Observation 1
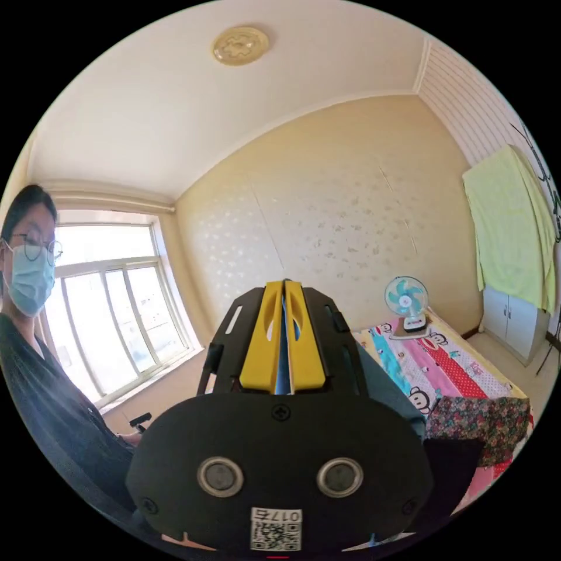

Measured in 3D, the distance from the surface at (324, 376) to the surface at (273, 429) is 3.0 cm.
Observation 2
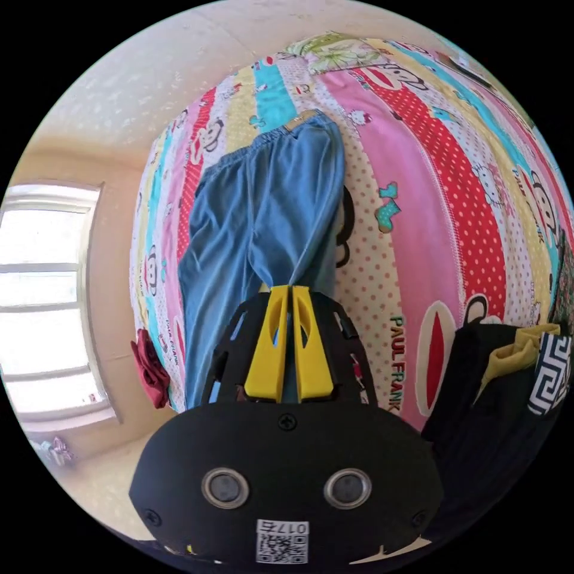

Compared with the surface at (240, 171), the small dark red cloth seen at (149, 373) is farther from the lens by 19.6 cm.
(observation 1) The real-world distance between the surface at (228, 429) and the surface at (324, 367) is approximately 4.4 cm.
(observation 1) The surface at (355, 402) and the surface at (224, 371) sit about 5.3 cm from each other.
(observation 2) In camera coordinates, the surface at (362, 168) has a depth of 21.8 cm.
